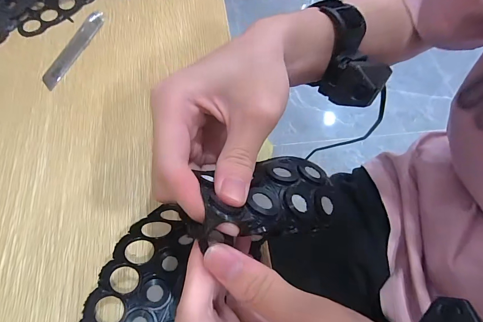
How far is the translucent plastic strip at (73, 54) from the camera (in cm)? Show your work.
Endpoints: (101, 12), (45, 86)
Real span ≈ 9.7 cm
Span in pixels = sqrt((101 - 45)^2 + (86 - 12)^2) = 93 px
Focal length ≈ 290 px
Depth = focal length * real span / span in pixels = 290 * 9.7 / 93 = 30.2 cm
